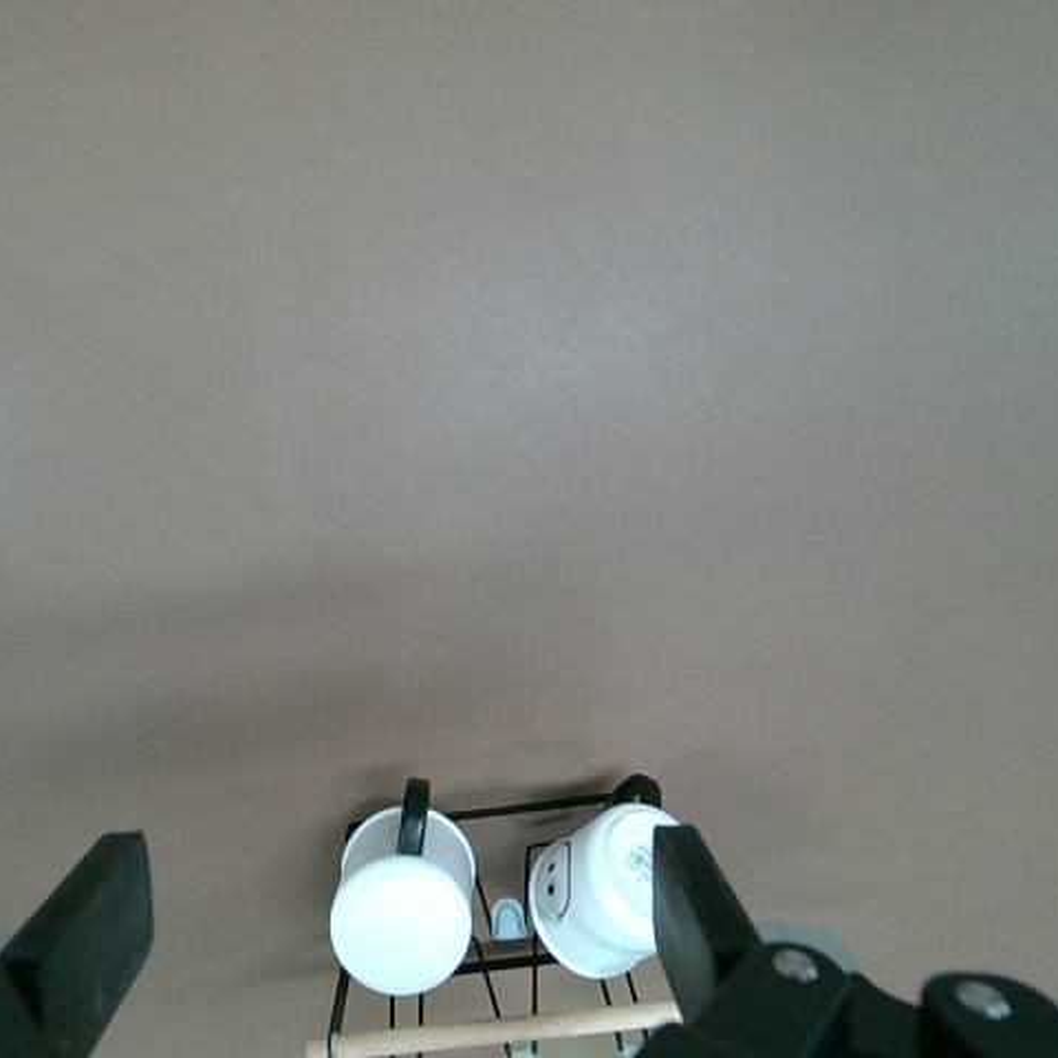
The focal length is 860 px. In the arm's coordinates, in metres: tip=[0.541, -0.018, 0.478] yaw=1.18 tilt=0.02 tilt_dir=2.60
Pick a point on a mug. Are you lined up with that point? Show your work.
Mug: at (402, 920)
Where the gripper would land: (437, 553)
Offset right in the image: about -0.023 m
Offset up in the image: about -0.213 m
Image right, in the arm's axes = (cos(yaw), sin(yaw)) = (cos(1.18), sin(1.18)) = (0.381, 0.925)
Image up, in the arm's axes = (-sin(yaw), cos(yaw)) = (-0.925, 0.381)
Move = offset right * image right + offset up * image up = -0.023 * (0.381, 0.925) + (-0.213) * (-0.925, 0.381) = (0.188, -0.102) m
New position = tip + move = (0.541, -0.018) + (0.188, -0.102) = (0.729, -0.120) m
Length of the move = sqrt(0.188^2 + (-0.102)^2) = 0.214 m
Lined up (within 0.02 m)? 0.214 >= 0.02, so no
